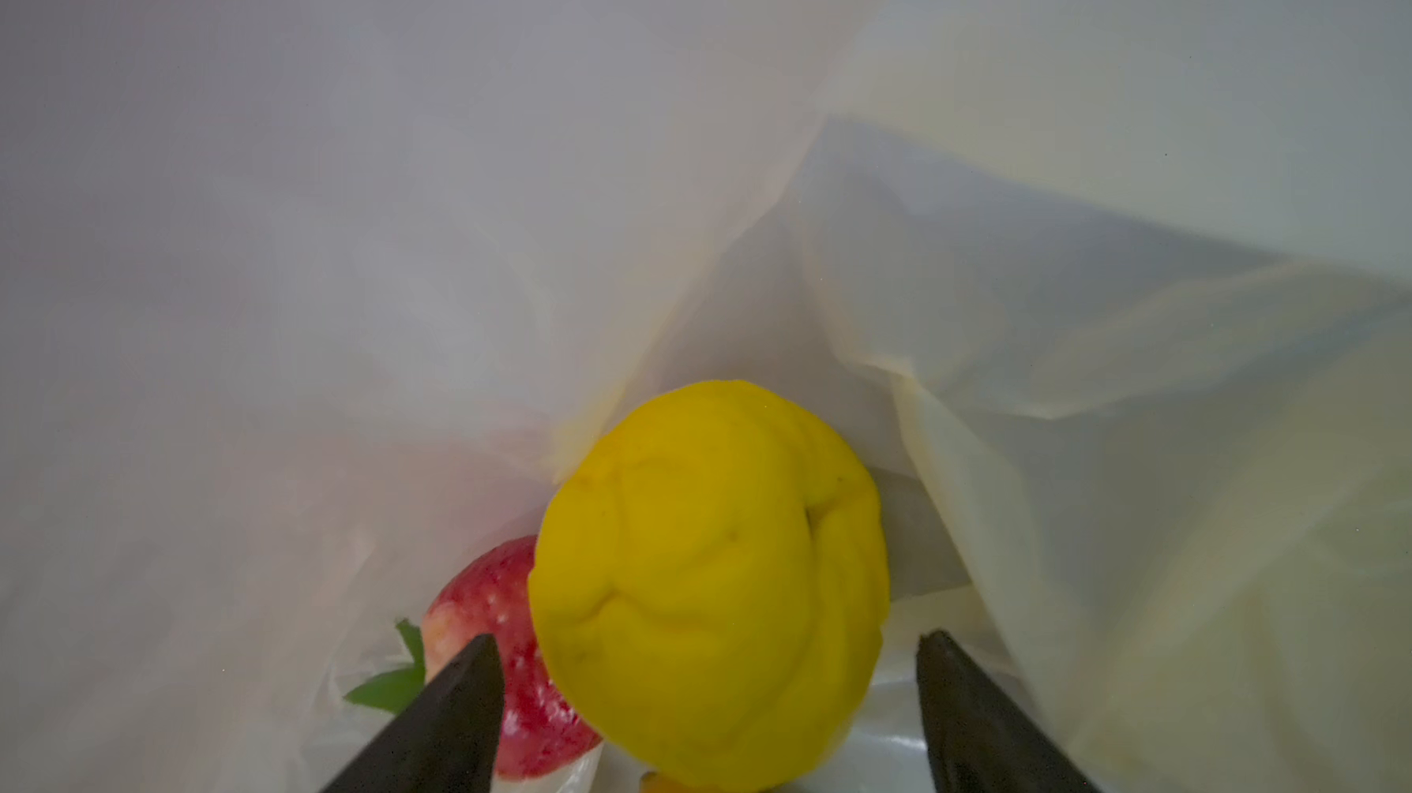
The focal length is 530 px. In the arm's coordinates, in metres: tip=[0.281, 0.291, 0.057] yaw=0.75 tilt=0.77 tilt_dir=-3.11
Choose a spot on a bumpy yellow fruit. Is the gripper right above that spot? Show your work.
Bumpy yellow fruit: pixel (707, 555)
Where the gripper would land: (704, 660)
Gap right in the image ~ 0.002 m
Gap up in the image ~ 0.018 m
Image right, in the arm's axes = (cos(yaw), sin(yaw)) = (cos(0.75), sin(0.75)) = (0.732, 0.682)
Image up, in the arm's axes = (-sin(yaw), cos(yaw)) = (-0.682, 0.732)
Move = gap right * image right + gap up * image up = 0.002 * (0.732, 0.682) + 0.018 * (-0.682, 0.732) = (-0.011, 0.015) m
New position = tip + move = (0.281, 0.291) + (-0.011, 0.015) = (0.270, 0.306) m
Distance to move = sqrt((-0.011)**2 + 0.015**2) = 0.019 m
Lined up (within 0.02 m)? 0.019 < 0.02, so yes
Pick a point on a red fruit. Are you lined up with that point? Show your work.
Red fruit: pixel (533, 705)
Where the gripper would land: (704, 660)
Gap right in the image ~ -0.045 m
Gap up in the image ~ -0.022 m
Image right, in the arm's axes = (cos(yaw), sin(yaw)) = (cos(0.75), sin(0.75)) = (0.732, 0.682)
Image up, in the arm's axes = (-sin(yaw), cos(yaw)) = (-0.682, 0.732)
Move = gap right * image right + gap up * image up = -0.045 * (0.732, 0.682) + (-0.022) * (-0.682, 0.732) = (-0.018, -0.047) m
New position = tip + move = (0.281, 0.291) + (-0.018, -0.047) = (0.263, 0.244) m
Distance to move = sqrt((-0.018)**2 + (-0.047)**2) = 0.050 m
Lined up (within 0.02 m)? 0.050 >= 0.02, so no
